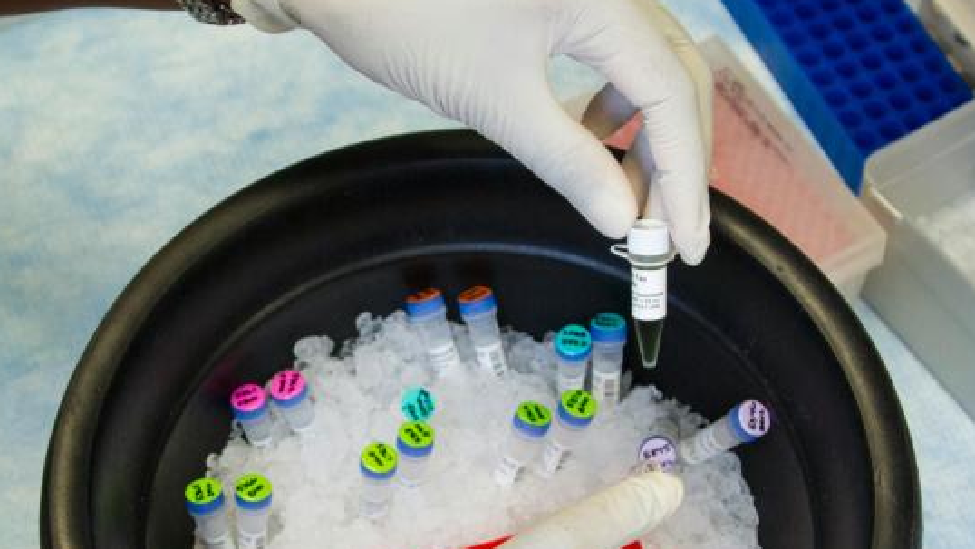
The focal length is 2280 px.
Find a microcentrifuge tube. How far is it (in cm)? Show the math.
Position in the image: (647, 283)
Edge pixels: (646, 220), (647, 370)
Apparent size = √((647 − 646)² + (370 − 220)²) = 150 px
True size ≈ 5.0 cm
Depth = focal length × true size / apparent size = 2280 × 5.0 / 150 = 76.0 cm
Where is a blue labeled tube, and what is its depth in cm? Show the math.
Position in the image: (608, 357)
Edge pixels: (606, 408), (609, 314)
Apparent size = √((609 − 606)² + (408 − 314)²) = 94 px
True size ≈ 3.4 cm
Depth = focal length × true size / apparent size = 2280 × 3.4 / 94 = 82.5 cm
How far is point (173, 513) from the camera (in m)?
0.792
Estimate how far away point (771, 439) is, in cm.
77.2
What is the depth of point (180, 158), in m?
0.951
